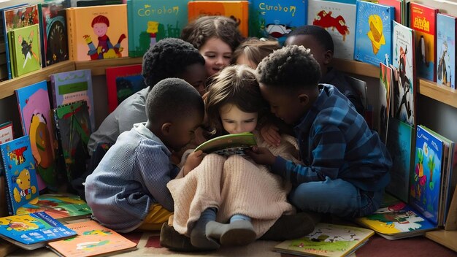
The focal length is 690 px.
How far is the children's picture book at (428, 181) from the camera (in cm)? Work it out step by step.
Edge pixels: (429, 132), (423, 216)
Physical size ≈ 26.8 cm
Size in pixels = √((429 − 423)² + (216 − 132)²) = 84 px
Distance from the camera = focal length × physical size / size in pixels = 690 × 26.8 / 84 = 220.1 cm
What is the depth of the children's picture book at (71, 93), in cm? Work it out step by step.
Edge pixels: (91, 72), (91, 126)
Physical size ≈ 21.5 cm
Size in pixels = 126 − 72 = 54 px
Distance from the camera = focal length × physical size / size in pixels = 690 × 21.5 / 54 = 274.7 cm
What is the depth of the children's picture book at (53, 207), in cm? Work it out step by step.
Edge pixels: (16, 210), (90, 210)
Physical size ≈ 26.4 cm
Size in pixels = 90 − 16 = 74 px
Distance from the camera = focal length × physical size / size in pixels = 690 × 26.4 / 74 = 246.2 cm
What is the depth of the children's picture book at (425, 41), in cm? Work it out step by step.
Edge pixels: (424, 5), (421, 78)
Physical size ≈ 23.8 cm
Size in pixels = √((424 − 421)² + (78 − 5)²) = 73 px
Distance from the camera = focal length × physical size / size in pixels = 690 × 23.8 / 73 = 225.0 cm
